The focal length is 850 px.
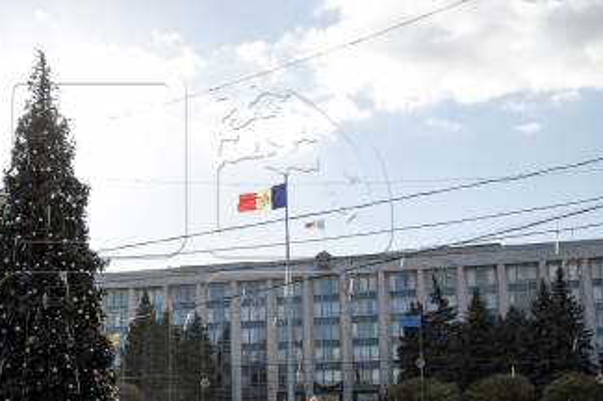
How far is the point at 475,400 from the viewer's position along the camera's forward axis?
2845 inches

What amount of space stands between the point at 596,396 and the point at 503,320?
1315 centimetres

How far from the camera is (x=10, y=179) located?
30.6m

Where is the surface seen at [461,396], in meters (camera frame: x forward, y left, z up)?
(75.44, -13.83, -17.25)

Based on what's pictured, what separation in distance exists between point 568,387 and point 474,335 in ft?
38.7

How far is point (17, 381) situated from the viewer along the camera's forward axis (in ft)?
93.2

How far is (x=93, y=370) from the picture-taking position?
1157 inches

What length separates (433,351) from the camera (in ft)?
266

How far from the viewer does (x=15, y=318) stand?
28.8 metres

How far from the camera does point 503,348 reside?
79.2m

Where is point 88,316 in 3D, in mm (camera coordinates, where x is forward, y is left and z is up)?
(29702, 7711, -4182)

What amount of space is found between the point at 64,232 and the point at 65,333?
3.70 meters

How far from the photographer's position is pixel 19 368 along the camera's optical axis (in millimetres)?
28527

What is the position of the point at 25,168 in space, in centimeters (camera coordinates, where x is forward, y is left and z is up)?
(3068, 1029, 123)

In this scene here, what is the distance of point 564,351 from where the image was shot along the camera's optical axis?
3061 inches

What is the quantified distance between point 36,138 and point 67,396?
9728 mm
